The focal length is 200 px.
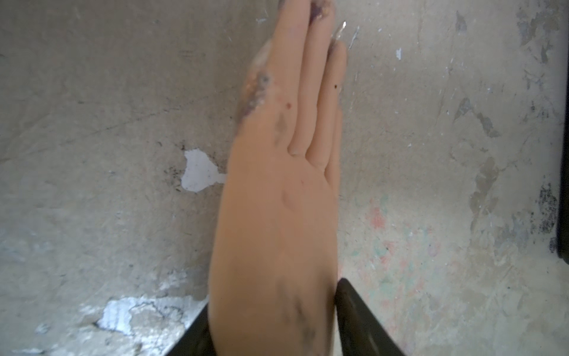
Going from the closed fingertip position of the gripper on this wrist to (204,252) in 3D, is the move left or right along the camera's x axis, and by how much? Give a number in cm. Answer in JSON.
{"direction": "left", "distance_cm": 4.3}

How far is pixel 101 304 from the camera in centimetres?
9.2

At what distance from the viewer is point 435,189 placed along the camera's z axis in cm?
17.1

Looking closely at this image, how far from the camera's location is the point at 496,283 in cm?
20.5

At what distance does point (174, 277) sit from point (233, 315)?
0.058 metres

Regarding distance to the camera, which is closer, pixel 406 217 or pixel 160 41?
pixel 160 41

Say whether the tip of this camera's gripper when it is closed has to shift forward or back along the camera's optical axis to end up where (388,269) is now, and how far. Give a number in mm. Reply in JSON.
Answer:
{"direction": "forward", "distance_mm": 58}

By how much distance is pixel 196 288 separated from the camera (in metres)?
0.107

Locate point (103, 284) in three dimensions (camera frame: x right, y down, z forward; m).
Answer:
(-0.084, 0.046, 0.093)

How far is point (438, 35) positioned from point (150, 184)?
0.241 m

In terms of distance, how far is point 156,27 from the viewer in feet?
0.325

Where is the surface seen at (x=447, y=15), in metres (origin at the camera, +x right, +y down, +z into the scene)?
(0.144, -0.132, 0.174)

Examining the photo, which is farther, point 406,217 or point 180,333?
point 406,217

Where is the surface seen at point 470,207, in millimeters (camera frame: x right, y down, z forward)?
(177, 26, 188)

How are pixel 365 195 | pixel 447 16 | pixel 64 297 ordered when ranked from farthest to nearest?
pixel 447 16 → pixel 365 195 → pixel 64 297

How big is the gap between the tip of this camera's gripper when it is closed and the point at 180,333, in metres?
0.061

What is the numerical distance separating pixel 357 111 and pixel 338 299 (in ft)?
0.367

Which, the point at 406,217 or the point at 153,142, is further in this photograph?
the point at 406,217

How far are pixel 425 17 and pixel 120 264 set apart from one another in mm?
263

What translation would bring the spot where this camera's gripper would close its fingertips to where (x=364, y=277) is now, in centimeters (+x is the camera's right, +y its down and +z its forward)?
(5.9, 1.7, 5.0)

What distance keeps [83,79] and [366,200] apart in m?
0.170

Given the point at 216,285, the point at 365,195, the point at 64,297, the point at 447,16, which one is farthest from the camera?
the point at 447,16

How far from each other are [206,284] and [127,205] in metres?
0.055

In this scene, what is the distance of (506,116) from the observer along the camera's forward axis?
8.20 inches

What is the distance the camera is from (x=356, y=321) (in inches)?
2.77

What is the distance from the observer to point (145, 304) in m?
0.098

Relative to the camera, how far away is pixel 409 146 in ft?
0.523
